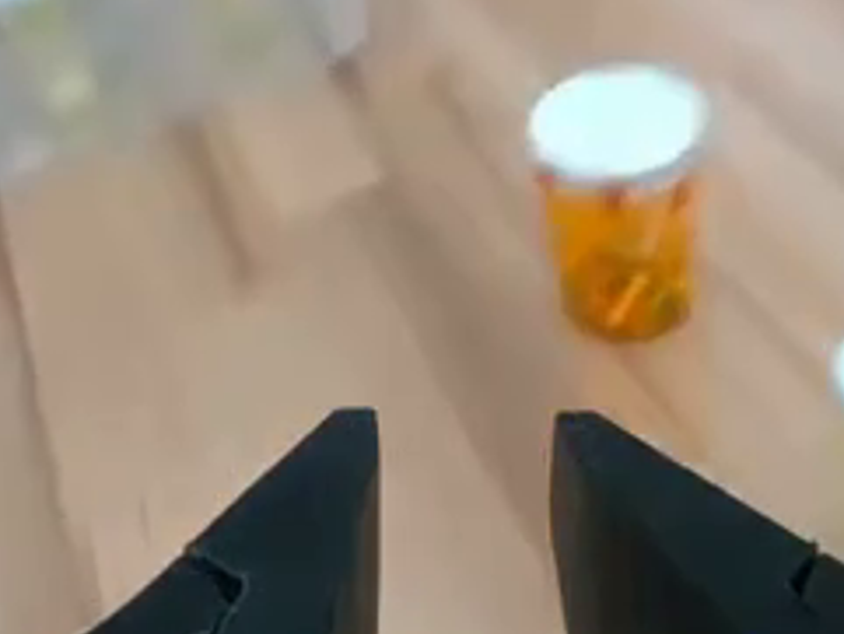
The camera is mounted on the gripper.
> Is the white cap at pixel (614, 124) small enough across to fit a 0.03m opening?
no
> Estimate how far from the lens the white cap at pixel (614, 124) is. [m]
about 0.295m
